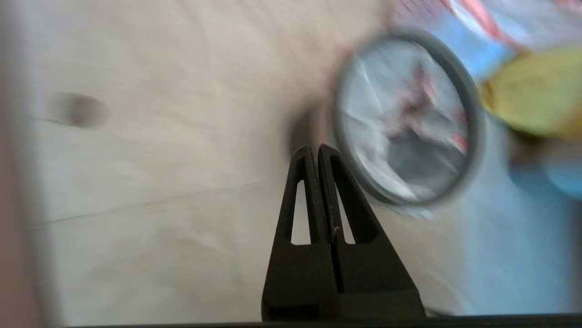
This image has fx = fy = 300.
Measure how far point (190, 306) and point (147, 229) are from each other.
A: 167 mm
B: 360 mm
C: 776 mm
Answer: A
Work out how far point (199, 190) is from the camera's viewpoint.
A: 583 mm
B: 313 mm
C: 2025 mm
D: 1087 mm
Answer: A
Let me know the depth of point (147, 229).
A: 5716 mm
B: 2621 mm
C: 1202 mm
D: 551 mm
Answer: D
How far does the camera sit from point (416, 118)?
A: 977 mm
B: 507 mm
Answer: B
Give the depth of point (212, 76) relative to the camera.
A: 135 mm
B: 628 mm
C: 291 mm
Answer: B
